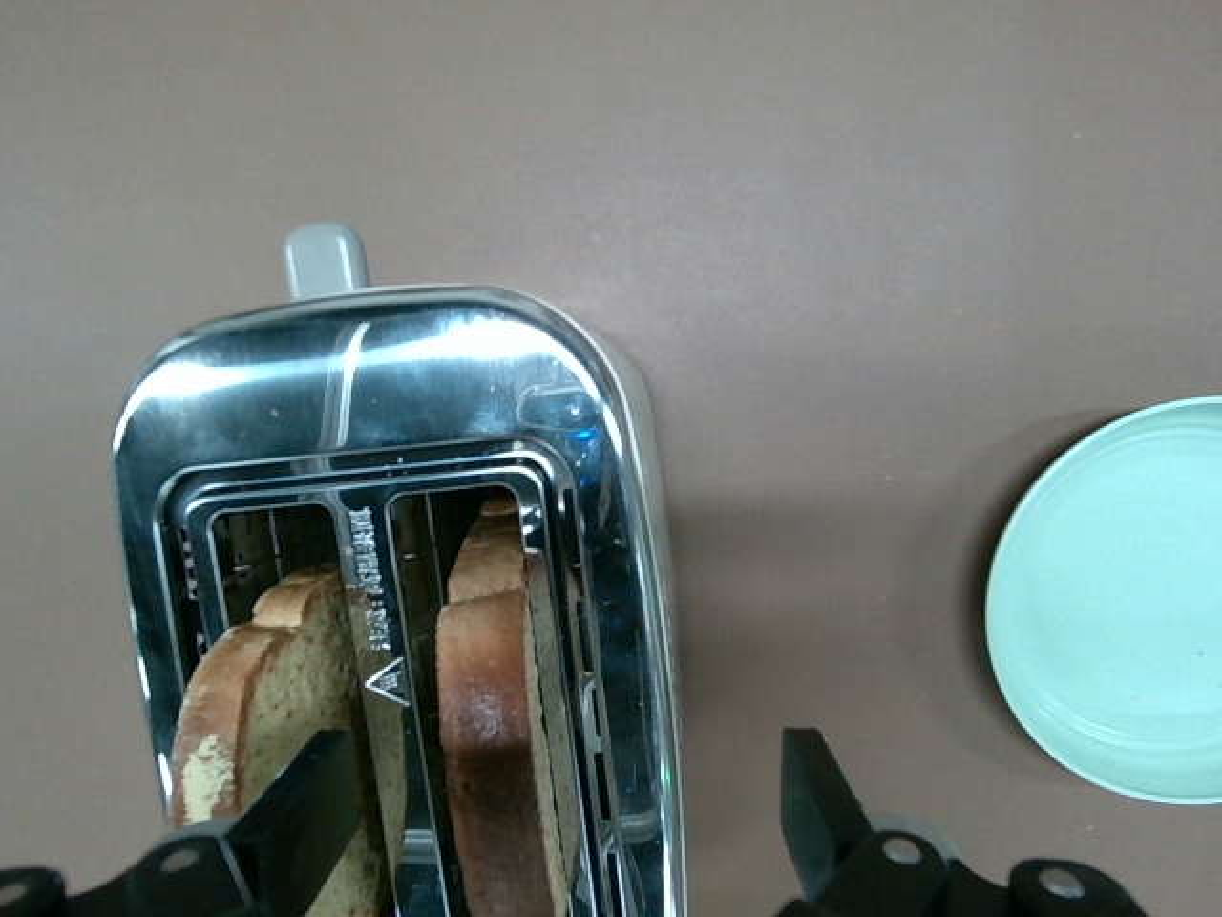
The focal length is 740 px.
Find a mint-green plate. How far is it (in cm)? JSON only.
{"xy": [1104, 581], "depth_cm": 36.6}
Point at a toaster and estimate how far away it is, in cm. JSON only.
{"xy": [337, 428], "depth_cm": 19.7}
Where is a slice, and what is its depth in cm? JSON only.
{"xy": [273, 682], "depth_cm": 18.2}
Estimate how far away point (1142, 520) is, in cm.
36.1
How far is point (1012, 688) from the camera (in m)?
0.362
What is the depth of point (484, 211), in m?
0.370
